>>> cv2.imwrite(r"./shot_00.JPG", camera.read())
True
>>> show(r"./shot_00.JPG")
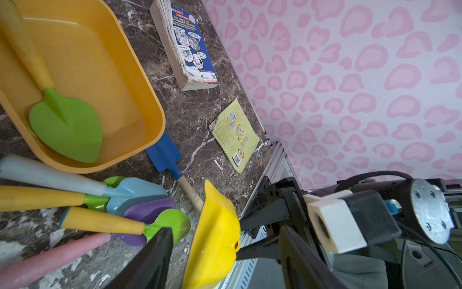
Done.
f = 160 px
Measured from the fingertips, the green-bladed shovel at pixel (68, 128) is 282 mm away.
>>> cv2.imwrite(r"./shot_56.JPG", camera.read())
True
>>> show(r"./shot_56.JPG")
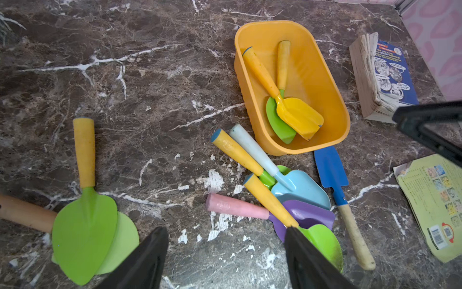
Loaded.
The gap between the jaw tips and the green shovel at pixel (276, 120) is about 251 mm.
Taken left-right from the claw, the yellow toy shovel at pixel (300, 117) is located 144 mm to the right.
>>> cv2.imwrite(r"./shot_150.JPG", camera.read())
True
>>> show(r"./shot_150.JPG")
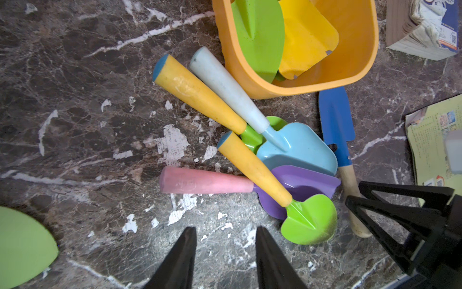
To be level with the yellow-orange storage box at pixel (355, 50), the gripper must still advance 144 mm.
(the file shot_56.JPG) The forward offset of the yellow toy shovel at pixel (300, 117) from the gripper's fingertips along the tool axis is 236 mm.
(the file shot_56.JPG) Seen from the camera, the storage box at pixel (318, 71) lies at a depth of 311 mm.
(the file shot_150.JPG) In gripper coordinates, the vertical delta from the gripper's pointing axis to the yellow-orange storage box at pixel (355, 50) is 94 mm up.
